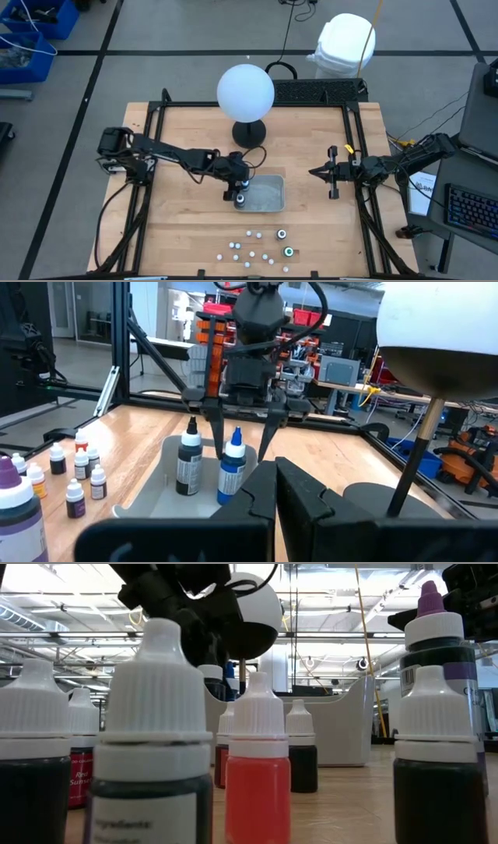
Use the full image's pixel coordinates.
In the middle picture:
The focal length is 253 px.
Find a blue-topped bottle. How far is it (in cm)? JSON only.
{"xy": [233, 467], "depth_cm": 34.5}
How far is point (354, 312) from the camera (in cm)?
446.0
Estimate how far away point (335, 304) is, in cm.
444.5
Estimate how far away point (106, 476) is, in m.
0.394
